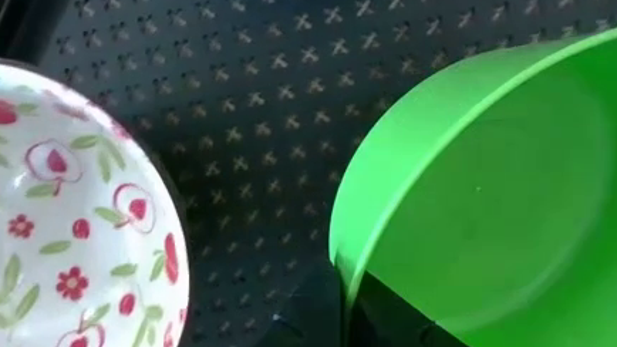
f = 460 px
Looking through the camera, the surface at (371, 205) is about 0.09 metres away.
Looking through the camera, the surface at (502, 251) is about 0.15 metres away.
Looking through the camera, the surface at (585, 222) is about 0.15 metres away.
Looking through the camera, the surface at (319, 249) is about 0.18 metres away.
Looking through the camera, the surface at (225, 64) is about 0.17 metres away.
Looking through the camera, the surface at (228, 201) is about 0.18 metres away.
